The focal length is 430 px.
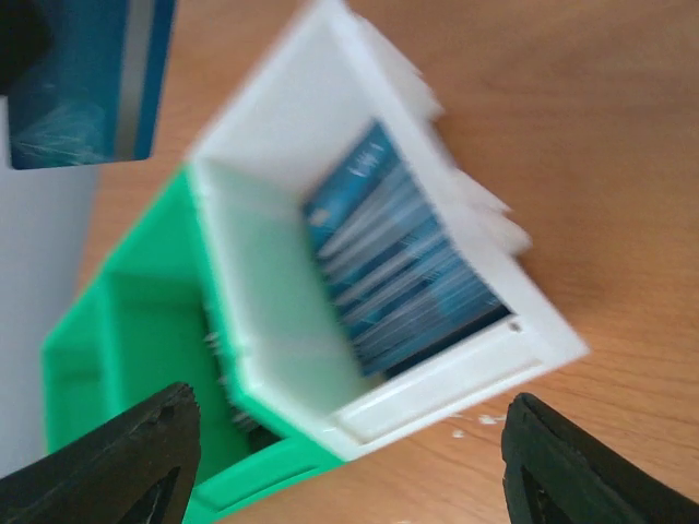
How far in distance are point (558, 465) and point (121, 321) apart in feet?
0.908

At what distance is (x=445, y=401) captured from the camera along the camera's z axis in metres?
0.176

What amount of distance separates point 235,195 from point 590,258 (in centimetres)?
17.8

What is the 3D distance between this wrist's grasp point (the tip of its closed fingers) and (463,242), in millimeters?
64

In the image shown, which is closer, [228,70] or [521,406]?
[521,406]

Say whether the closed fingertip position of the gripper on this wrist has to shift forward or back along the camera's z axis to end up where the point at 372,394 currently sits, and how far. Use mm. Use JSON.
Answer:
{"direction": "forward", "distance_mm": 87}

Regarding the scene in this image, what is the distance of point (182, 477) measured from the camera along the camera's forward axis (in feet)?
0.276

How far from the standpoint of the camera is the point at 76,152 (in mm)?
166

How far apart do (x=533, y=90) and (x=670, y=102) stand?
0.185ft

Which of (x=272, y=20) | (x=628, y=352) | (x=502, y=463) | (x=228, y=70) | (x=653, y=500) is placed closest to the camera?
(x=653, y=500)

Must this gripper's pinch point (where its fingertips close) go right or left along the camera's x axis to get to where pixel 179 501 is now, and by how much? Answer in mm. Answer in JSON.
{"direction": "left", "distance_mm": 35}

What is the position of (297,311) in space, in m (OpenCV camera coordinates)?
(-0.026, 0.026, 0.218)

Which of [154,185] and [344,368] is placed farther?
[154,185]

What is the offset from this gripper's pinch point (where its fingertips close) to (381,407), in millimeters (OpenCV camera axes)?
(13, 31, 88)

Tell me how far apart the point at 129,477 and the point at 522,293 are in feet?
0.390

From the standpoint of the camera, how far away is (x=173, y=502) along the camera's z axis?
0.081 meters

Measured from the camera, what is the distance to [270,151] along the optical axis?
0.805ft

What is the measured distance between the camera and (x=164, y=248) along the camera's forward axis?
28.9 centimetres

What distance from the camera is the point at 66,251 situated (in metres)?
0.584

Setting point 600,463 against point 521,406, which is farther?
point 521,406

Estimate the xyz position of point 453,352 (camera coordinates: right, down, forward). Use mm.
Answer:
(41, 36, 166)

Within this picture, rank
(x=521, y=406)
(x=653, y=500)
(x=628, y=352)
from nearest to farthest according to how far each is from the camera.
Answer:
(x=653, y=500) < (x=521, y=406) < (x=628, y=352)

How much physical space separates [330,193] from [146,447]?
7.82 inches

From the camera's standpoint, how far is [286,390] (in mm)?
185

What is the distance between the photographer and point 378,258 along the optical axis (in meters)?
0.224

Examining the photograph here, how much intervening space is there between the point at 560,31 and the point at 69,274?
63.9 cm

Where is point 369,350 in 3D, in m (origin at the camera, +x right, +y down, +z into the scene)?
(0.011, 0.047, 0.219)
